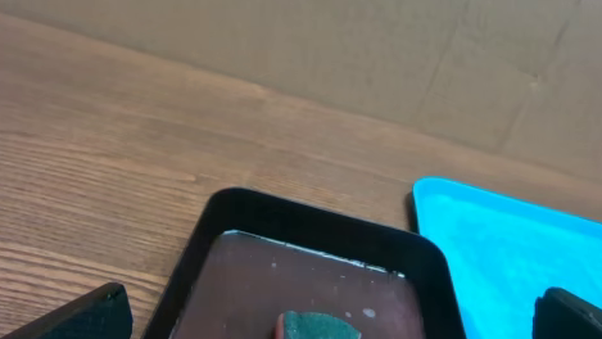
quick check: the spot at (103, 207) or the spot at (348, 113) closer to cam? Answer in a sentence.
Depth-wise, of the spot at (103, 207) and the spot at (348, 113), the nearer is the spot at (103, 207).
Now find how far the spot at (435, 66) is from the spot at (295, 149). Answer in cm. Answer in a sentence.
As the crow flies, the spot at (295, 149) to the spot at (435, 66) is 24.6 cm.
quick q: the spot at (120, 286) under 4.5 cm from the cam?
nope
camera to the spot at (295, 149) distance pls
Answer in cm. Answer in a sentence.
In this image, the depth of the spot at (295, 149) is roughly 48.3 cm.
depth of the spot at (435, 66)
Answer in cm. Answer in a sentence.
Looking through the camera, the spot at (435, 66) is about 57.0 cm away.
